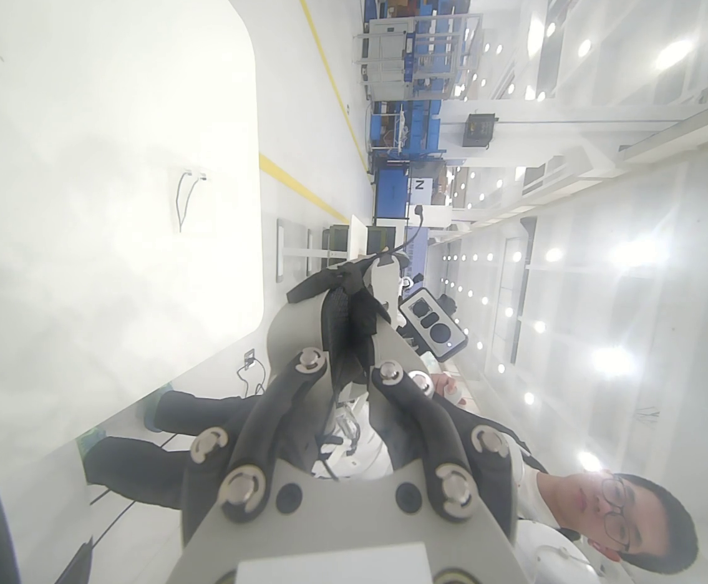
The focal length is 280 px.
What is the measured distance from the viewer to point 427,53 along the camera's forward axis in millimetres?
4594

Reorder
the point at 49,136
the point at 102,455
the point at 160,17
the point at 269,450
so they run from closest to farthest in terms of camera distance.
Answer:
the point at 269,450
the point at 49,136
the point at 160,17
the point at 102,455

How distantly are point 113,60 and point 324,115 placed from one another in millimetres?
3214

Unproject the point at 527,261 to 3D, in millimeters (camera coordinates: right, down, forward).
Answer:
(3647, -639, 5836)

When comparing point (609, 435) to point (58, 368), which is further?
point (609, 435)

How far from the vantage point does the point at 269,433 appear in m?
0.072

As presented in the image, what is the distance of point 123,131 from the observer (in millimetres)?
319

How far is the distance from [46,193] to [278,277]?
198.7 centimetres

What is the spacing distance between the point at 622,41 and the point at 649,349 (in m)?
4.386

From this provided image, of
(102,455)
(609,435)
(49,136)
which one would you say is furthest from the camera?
(609,435)

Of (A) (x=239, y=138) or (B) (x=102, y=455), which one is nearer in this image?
(A) (x=239, y=138)

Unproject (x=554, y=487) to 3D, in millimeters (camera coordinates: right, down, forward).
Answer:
(507, 496, 685)

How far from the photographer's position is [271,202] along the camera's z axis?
2.055 m

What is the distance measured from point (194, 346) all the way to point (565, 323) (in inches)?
229.27

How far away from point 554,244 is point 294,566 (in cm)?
648.2

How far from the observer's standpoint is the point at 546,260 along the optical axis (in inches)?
210.26

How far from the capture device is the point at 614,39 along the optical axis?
4119mm

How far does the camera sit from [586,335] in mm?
4361

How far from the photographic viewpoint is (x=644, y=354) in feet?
12.091

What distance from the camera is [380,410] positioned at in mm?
89

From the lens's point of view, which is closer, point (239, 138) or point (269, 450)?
point (269, 450)

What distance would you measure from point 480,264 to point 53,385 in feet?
24.599

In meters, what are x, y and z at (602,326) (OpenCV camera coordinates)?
(3.767, 0.523, 4.171)
